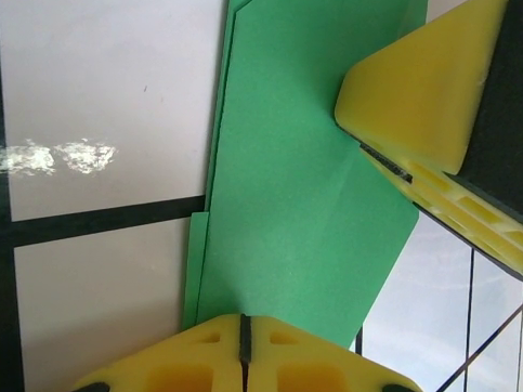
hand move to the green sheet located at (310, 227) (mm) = 16 right, 13 up, 24 forward
